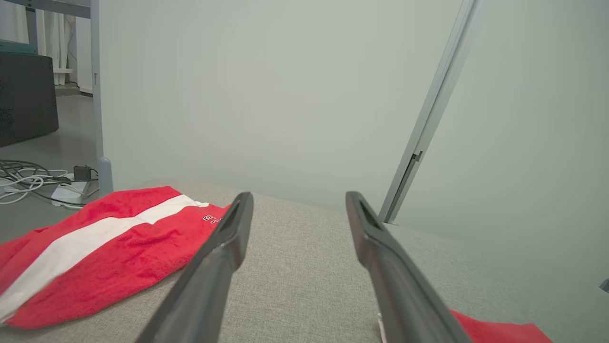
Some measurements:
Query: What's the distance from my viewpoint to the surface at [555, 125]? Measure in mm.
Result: Roughly 694mm.
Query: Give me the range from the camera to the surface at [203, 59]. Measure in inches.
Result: Roughly 26.4in.
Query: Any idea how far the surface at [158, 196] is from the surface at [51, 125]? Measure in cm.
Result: Roughly 194.8cm.
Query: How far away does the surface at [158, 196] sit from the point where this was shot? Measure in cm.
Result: Roughly 34.8cm.
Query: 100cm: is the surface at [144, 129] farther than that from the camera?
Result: No.
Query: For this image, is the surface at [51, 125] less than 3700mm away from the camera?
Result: Yes.
